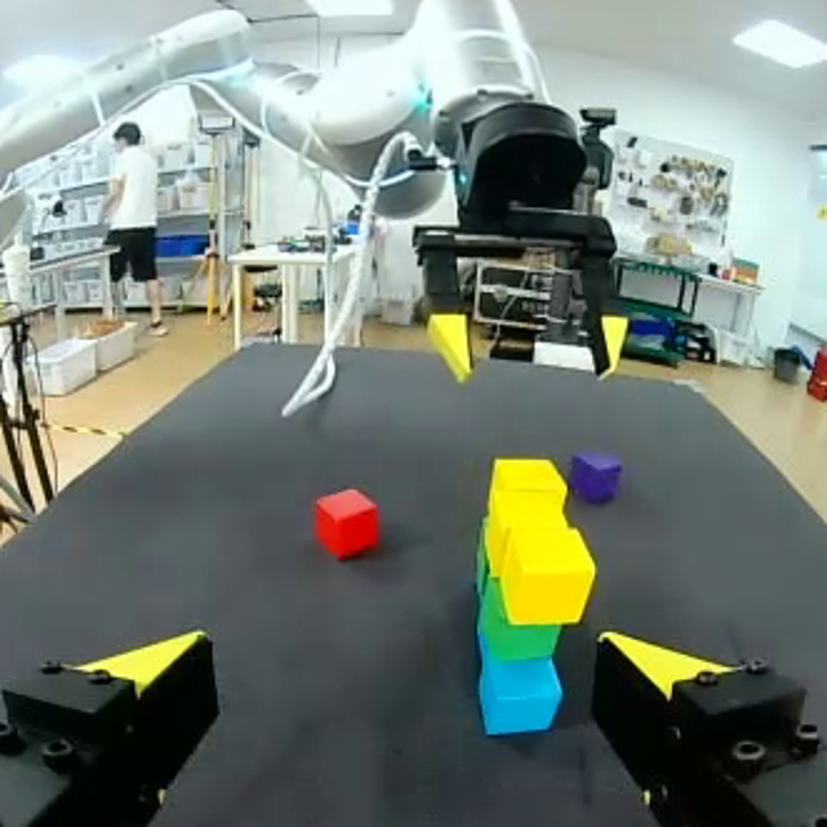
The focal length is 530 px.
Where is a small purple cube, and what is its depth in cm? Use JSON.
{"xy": [593, 475], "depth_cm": 40.6}
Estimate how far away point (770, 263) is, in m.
3.929
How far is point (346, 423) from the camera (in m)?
0.518
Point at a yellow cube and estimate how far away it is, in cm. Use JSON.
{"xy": [548, 568], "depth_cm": 19.6}
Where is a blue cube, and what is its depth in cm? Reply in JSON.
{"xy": [520, 693], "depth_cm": 21.1}
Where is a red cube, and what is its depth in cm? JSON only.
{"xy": [343, 518], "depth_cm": 32.1}
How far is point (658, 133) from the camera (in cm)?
359.4
